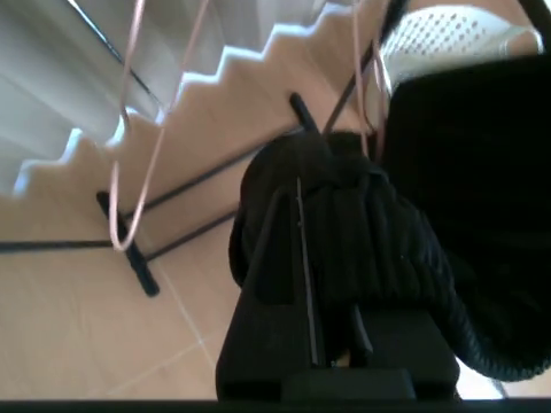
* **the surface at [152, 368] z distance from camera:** 127 cm
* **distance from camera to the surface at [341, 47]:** 141 cm
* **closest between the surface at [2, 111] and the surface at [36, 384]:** the surface at [2, 111]
